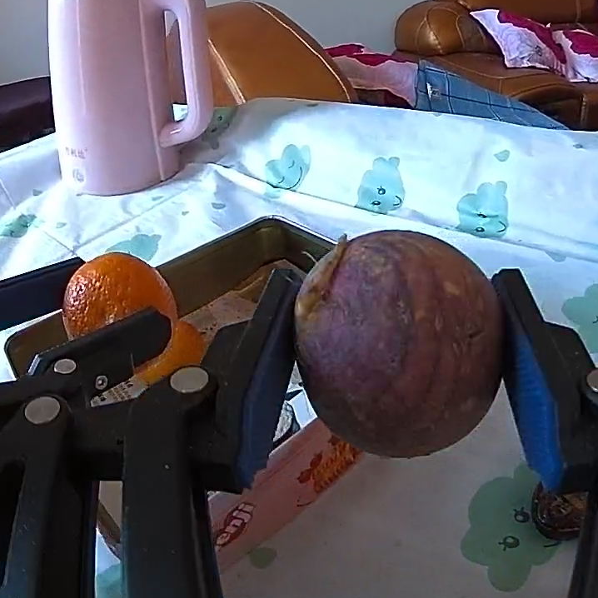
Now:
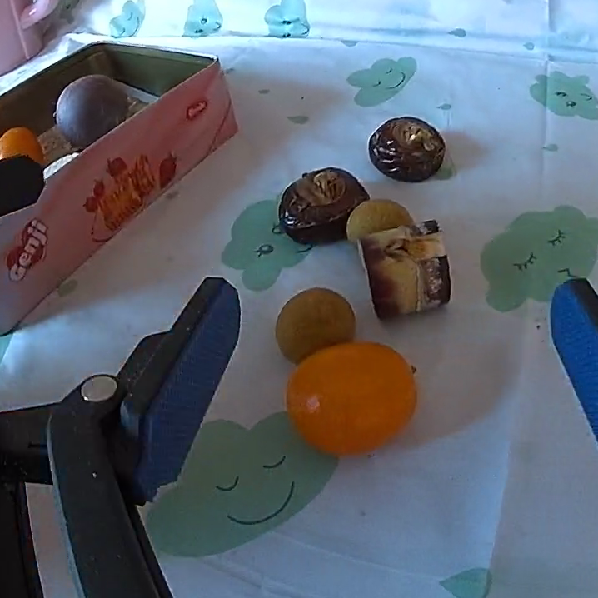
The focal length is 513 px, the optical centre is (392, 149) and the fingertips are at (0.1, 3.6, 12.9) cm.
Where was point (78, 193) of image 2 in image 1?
[294, 470]
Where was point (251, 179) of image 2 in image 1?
[484, 446]
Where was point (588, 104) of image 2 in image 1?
out of view
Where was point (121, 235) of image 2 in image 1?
[328, 495]
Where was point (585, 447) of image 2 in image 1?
out of view
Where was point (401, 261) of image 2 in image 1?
out of view
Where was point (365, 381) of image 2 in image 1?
out of view
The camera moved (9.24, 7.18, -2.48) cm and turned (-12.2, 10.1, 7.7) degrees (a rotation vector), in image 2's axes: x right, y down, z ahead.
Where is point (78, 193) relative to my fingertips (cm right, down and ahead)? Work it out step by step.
In image 1: (294, 470)
Lens distortion: too large to triangulate
Estimated depth ≈ 20.7 cm
Right of the camera ≈ -14.7 cm
Down from the camera ≈ 2.1 cm
Offset = (right, down, depth) - fingertips = (-14.7, 2.1, 20.7) - (0.1, 3.6, 12.9) = (-14.8, -1.5, 7.8) cm
Between the fingers? no
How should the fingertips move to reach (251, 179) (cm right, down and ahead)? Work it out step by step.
In image 1: (484, 446)
Lens distortion: too large to triangulate
Estimated depth ≈ 26.4 cm
Right of the camera ≈ -7.5 cm
Down from the camera ≈ 1.6 cm
Offset = (right, down, depth) - fingertips = (-7.5, 1.6, 26.4) - (0.1, 3.6, 12.9) = (-7.6, -2.0, 13.5) cm
Between the fingers? no
